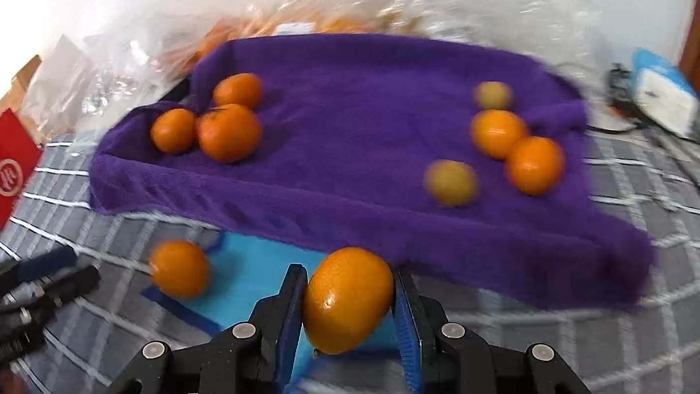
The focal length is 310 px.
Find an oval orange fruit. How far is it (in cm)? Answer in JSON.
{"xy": [348, 307], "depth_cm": 9.6}
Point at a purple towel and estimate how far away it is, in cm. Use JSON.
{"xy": [367, 137], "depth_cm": 21.0}
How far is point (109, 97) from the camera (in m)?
0.28
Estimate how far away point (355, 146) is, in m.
0.20
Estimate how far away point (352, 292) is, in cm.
9.8
